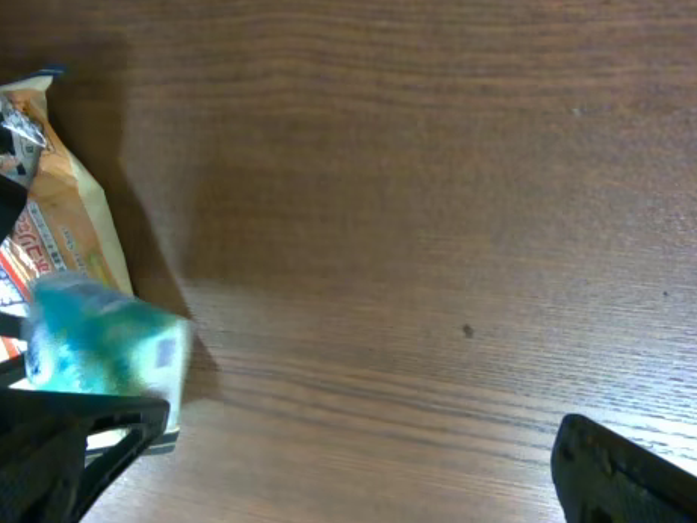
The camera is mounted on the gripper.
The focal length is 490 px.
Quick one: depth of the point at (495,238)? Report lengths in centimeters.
23.2
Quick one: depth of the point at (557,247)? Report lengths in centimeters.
22.8
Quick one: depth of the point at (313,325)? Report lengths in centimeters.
25.7
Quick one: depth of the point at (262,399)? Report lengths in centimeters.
27.2
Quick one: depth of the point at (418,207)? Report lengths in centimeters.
23.4
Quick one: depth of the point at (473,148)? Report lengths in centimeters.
22.4
